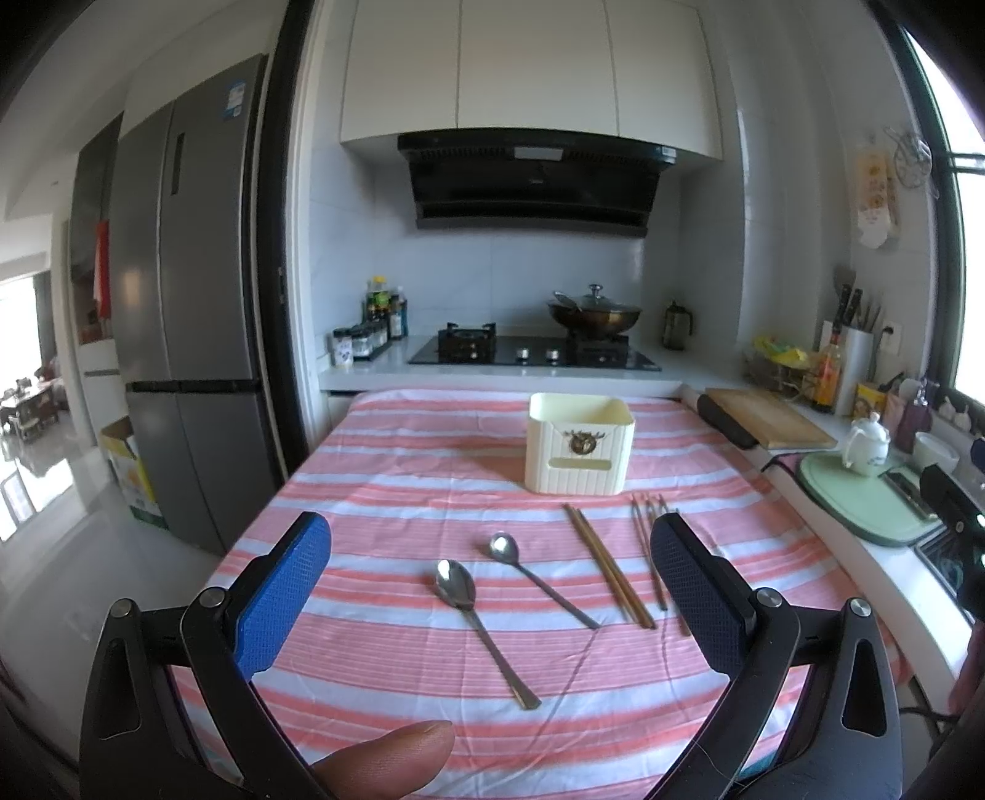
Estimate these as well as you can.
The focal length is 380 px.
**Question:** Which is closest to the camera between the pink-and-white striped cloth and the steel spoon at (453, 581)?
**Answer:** The nearer one is the steel spoon.

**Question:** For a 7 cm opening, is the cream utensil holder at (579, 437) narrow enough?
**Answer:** Nope

